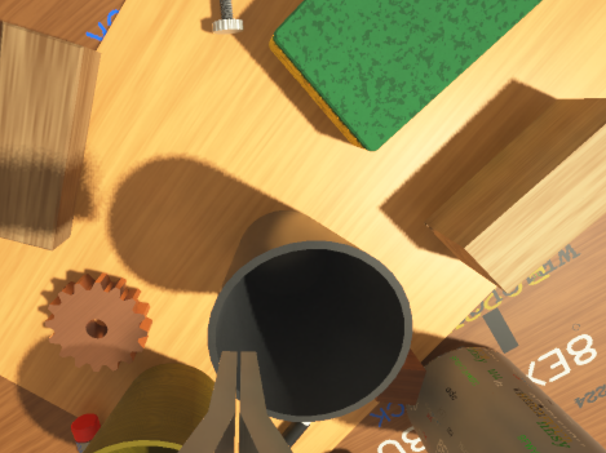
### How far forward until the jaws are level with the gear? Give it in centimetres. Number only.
10.9

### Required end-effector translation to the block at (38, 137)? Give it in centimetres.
left 9.3, then up 5.8, then forward 9.7

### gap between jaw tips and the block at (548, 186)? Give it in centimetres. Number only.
16.3

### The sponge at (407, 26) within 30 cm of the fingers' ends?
yes

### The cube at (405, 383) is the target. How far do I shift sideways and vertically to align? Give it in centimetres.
right 9.4, then down 8.0

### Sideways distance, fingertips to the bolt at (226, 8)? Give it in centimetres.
left 0.7

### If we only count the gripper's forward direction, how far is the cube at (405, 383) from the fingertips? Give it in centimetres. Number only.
10.0

